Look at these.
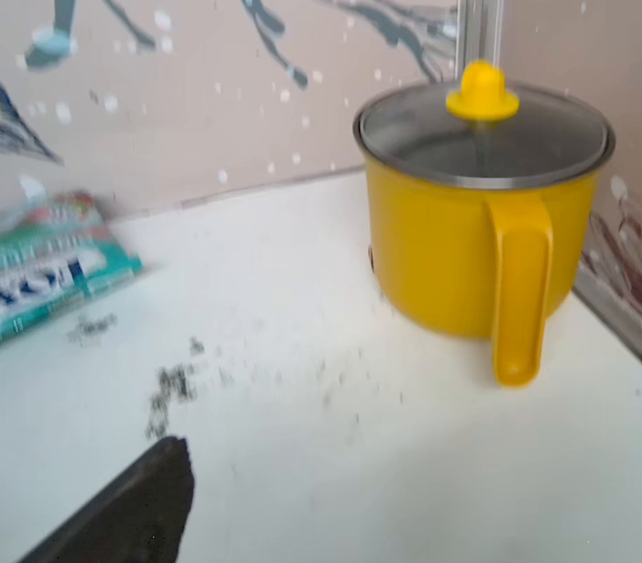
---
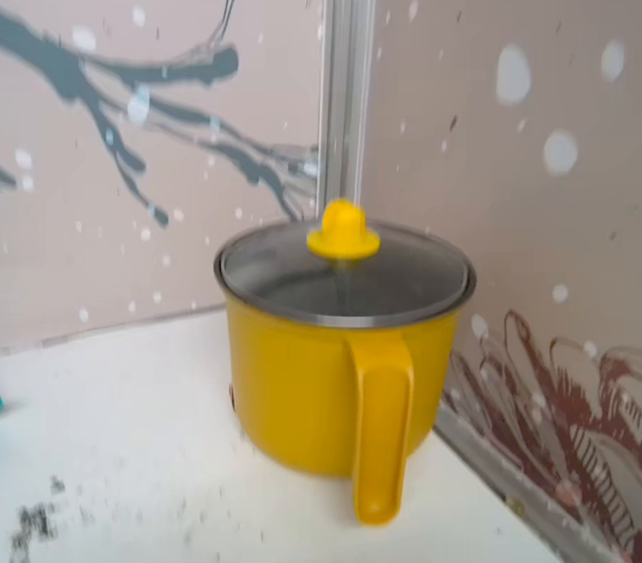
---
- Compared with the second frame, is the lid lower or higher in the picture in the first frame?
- Higher
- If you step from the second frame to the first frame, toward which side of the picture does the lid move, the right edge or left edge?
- Right edge
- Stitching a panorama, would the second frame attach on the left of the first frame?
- No
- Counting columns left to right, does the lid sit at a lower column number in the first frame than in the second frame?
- No
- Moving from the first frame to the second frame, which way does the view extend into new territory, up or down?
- Up
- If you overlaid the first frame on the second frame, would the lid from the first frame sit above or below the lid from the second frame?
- Above
